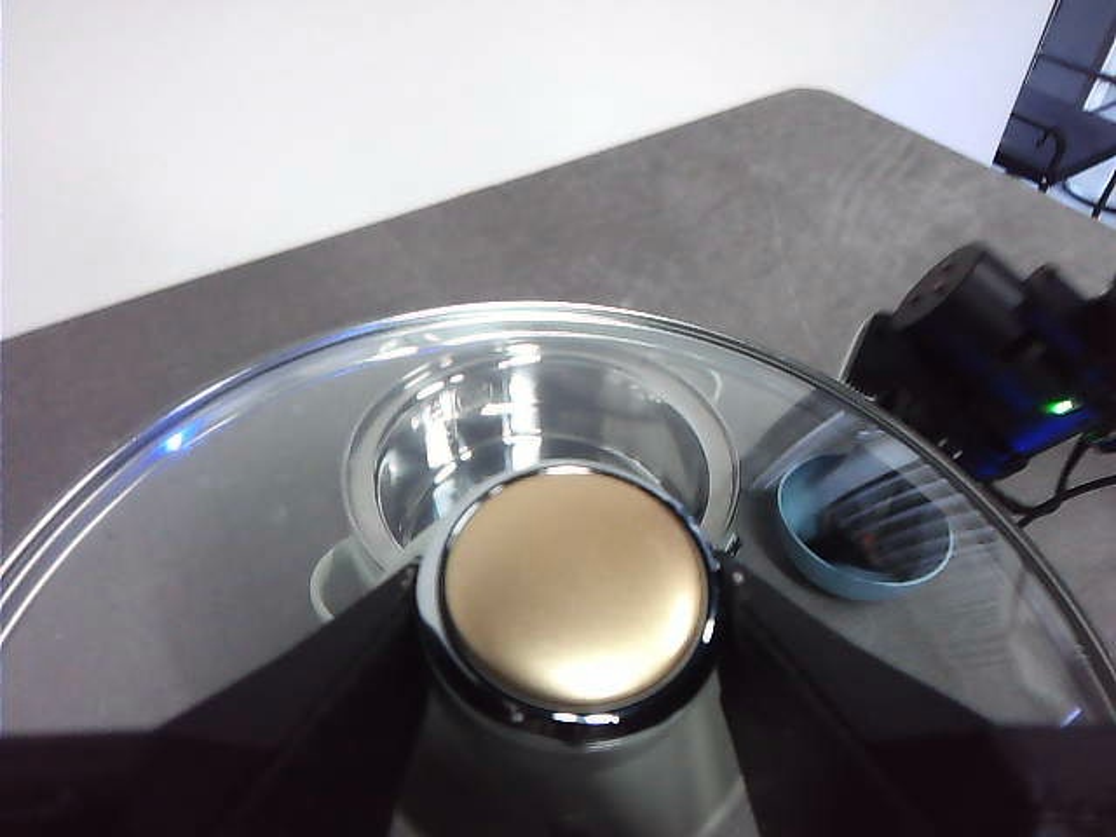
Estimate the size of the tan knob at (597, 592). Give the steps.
Real size ≈ 3.4 cm
Endpoints: (445, 592), (705, 592)
Size in pixels = 705 − 445 = 260 px
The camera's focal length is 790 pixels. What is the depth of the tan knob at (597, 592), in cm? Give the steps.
Depth = focal length × real size ÷ size in pixels = 790 × 3.4 ÷ 260 = 10.3 cm
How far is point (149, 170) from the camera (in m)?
0.739
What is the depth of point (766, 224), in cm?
90.2
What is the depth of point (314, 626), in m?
0.181
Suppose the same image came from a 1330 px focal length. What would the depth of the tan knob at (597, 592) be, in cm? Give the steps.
Depth = focal length × real size ÷ size in pixels = 1330 × 3.4 ÷ 260 = 17.4 cm
